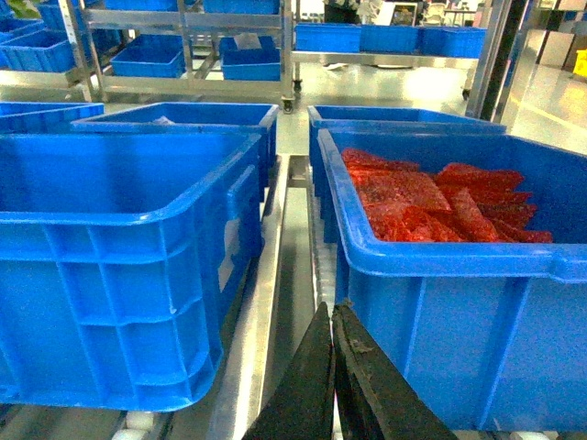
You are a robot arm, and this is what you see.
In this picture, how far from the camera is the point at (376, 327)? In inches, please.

9.6 in.

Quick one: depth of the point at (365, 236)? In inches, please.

9.0 in.

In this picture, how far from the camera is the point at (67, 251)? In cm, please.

23.2 cm.

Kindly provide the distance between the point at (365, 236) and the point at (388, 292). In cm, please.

3.9 cm.

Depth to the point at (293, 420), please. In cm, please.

6.3 cm.

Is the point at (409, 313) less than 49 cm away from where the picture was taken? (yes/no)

Yes.

